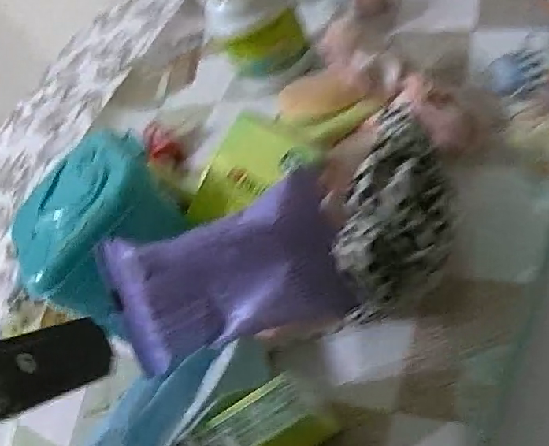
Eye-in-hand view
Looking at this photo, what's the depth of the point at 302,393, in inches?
It's about 6.0 inches away.
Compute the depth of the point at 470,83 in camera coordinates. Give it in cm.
Around 24.9 centimeters.
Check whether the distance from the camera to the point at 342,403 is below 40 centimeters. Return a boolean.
true
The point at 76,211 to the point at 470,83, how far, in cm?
Roughly 21.2 centimeters in a straight line.
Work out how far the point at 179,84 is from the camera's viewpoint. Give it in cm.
37.6 centimeters, roughly.
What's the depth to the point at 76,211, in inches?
8.0 inches or so.
